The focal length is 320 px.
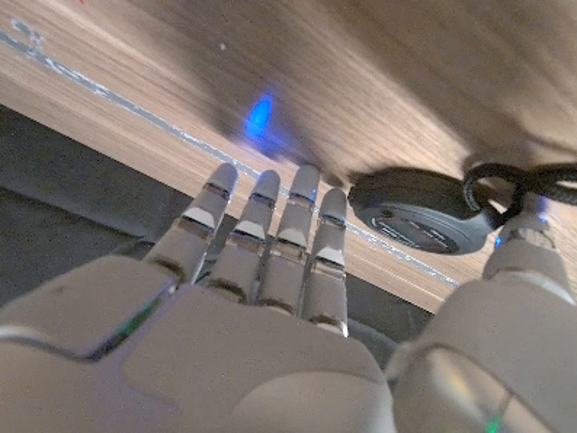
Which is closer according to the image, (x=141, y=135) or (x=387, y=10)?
(x=387, y=10)

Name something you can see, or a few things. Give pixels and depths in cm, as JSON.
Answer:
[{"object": "stopwatch", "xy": [417, 212], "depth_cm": 12.9}]

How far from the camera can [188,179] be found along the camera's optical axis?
369 mm

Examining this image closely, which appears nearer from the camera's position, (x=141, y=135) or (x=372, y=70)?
(x=372, y=70)

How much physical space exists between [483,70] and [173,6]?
96 millimetres

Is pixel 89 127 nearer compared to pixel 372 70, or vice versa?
pixel 372 70

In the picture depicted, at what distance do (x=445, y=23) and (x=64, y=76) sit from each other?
0.768 ft

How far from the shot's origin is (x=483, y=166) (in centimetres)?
11.4

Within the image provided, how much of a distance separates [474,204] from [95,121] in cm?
30.7

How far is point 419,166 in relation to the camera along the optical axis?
0.427ft

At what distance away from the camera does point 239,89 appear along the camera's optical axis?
14.1 cm

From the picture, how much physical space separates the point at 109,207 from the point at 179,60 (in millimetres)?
366

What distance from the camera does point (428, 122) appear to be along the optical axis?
0.110m

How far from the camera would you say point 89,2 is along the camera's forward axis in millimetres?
129

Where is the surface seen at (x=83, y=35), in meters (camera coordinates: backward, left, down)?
(-0.156, 0.093, -0.076)

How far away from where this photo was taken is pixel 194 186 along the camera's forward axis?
0.398m

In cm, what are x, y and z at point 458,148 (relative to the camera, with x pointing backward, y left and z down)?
(-11.5, -6.1, -2.2)

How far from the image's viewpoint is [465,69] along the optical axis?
8.4cm
